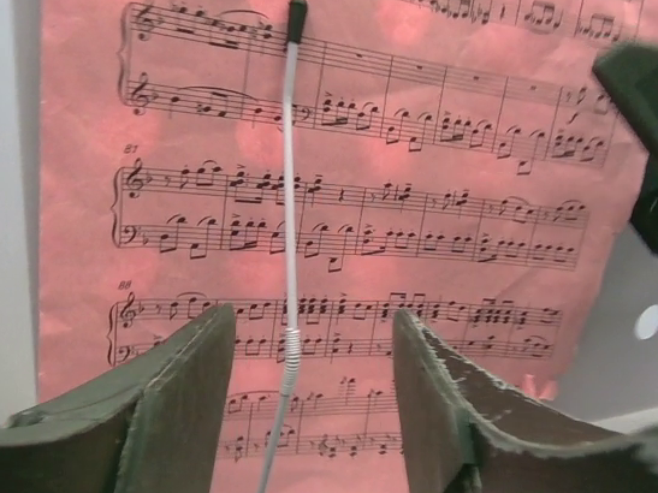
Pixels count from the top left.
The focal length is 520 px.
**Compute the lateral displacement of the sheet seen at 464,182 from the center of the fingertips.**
Right 5.6 centimetres.

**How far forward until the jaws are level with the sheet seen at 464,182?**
6.8 centimetres.

